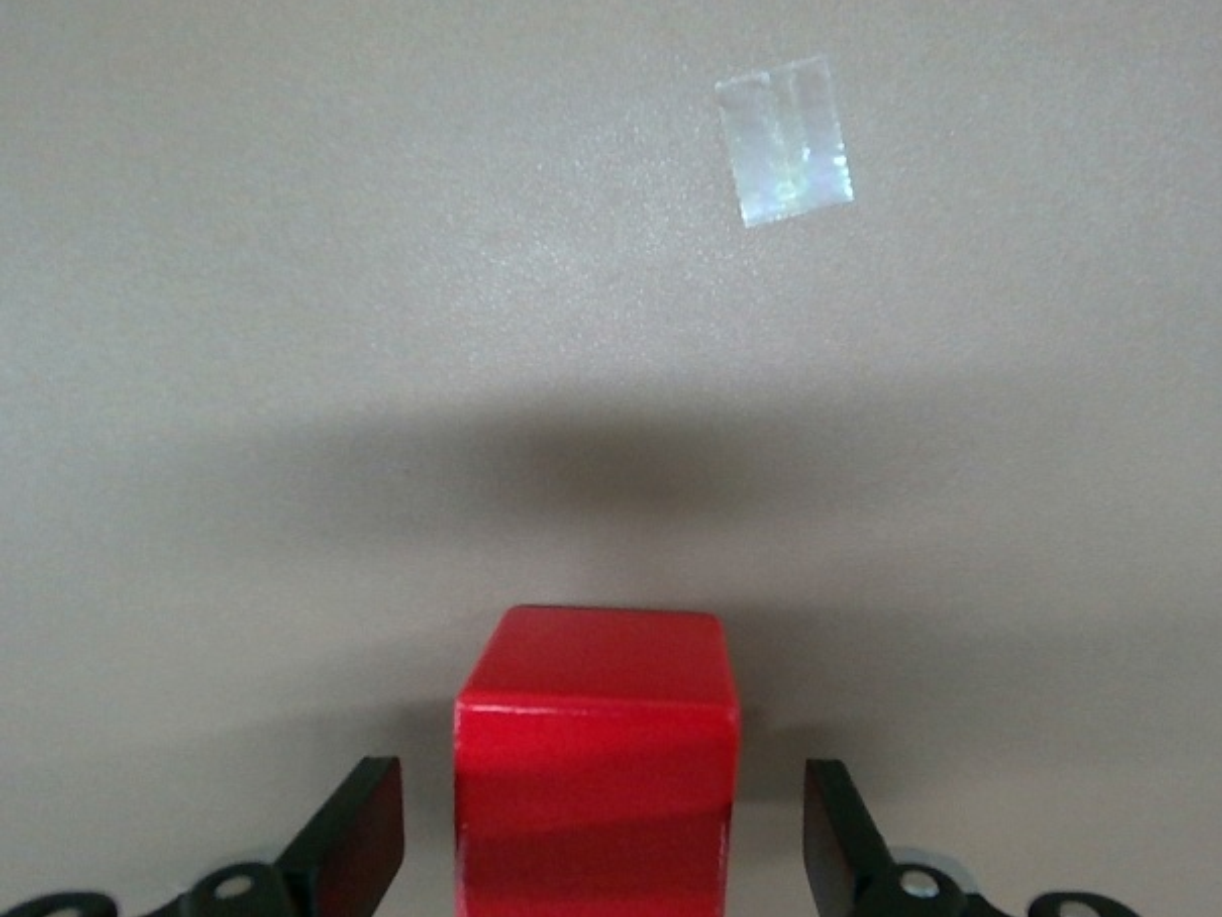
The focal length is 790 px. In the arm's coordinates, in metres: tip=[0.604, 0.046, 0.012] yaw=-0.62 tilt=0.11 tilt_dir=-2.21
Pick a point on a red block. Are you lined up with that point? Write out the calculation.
Red block: at (590, 806)
Going straight down, the gripper lands at: (603, 785)
Gap right in the image ~ -0.001 m
Gap up in the image ~ 0.013 m (as if seen from straight overhead; perspective puts the point's pixel below the landing spot)
Image right, in the arm's axes = (cos(yaw), sin(yaw)) = (cos(-0.62), sin(-0.62)) = (0.814, -0.581)
Image up, in the arm's axes = (-sin(yaw), cos(yaw)) = (0.581, 0.814)
Move = gap right * image right + gap up * image up = -0.001 * (0.814, -0.581) + 0.013 * (0.581, 0.814) = (0.007, 0.011) m
Goal = tip + move = (0.604, 0.046) + (0.007, 0.011) = (0.611, 0.057) m
Length of the move = sqrt(0.007**2 + 0.011**2) = 0.013 m
Lined up (within 0.02 m)? 0.013 < 0.02, so yes
